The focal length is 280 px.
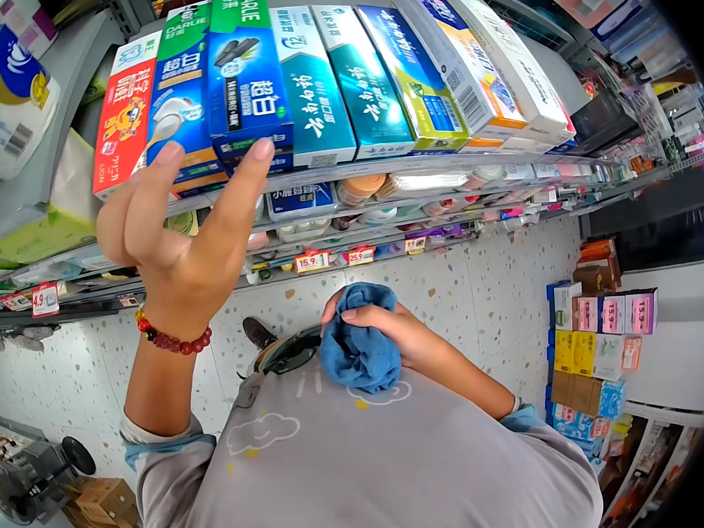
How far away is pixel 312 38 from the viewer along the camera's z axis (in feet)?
0.629

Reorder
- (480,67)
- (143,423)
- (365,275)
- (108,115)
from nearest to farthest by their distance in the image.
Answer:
(108,115)
(480,67)
(143,423)
(365,275)

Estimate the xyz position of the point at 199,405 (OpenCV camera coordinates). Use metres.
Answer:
(-0.764, 0.744, 1.145)

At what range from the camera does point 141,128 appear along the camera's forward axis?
0.129 meters

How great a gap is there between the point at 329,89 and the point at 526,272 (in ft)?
6.656

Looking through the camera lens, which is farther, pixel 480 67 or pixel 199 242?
pixel 480 67

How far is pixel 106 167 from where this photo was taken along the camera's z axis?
0.121m

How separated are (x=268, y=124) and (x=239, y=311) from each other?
50.34 inches

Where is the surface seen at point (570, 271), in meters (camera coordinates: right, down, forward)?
(1.863, 0.073, 1.815)

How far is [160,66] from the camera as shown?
0.128 meters

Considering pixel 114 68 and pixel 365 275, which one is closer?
pixel 114 68

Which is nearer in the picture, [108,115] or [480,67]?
[108,115]

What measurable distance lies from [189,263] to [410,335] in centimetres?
23.5

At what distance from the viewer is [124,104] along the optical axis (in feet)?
0.412

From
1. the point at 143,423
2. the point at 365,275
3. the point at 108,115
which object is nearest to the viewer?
the point at 108,115

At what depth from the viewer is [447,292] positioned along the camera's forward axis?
154.4 cm

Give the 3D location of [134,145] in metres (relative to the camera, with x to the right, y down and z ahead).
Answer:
(-0.139, -0.079, 0.128)

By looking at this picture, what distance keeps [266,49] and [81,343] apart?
1714 millimetres

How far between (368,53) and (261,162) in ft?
0.533

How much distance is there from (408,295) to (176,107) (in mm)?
1464

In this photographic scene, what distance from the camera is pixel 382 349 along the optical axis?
0.266 metres

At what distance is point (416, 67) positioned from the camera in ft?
0.669

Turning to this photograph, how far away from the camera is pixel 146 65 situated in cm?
13.1
